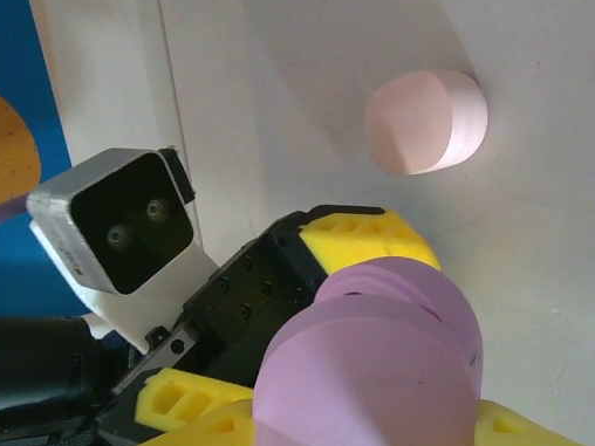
**Any idea how wide the pale pink oval case at <425, 118> is?
(1) 6.4cm
(2) 17.1cm
(3) 3.9cm
(4) 10.4cm**
3

**Depth estimate for the pale pink oval case at <425, 118>, please.
(1) 12.2cm
(2) 18.0cm
(3) 26.5cm**
2

